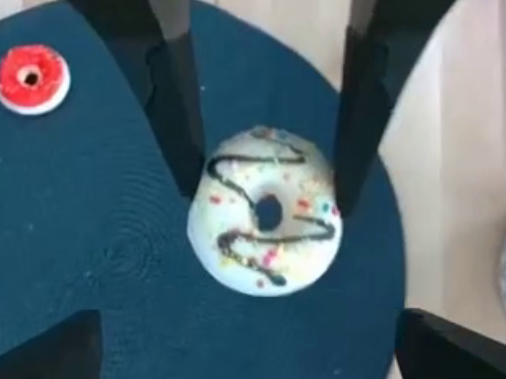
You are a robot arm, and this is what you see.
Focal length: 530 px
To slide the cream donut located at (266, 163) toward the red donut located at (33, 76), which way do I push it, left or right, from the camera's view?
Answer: left
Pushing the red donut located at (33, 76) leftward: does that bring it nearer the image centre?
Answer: no
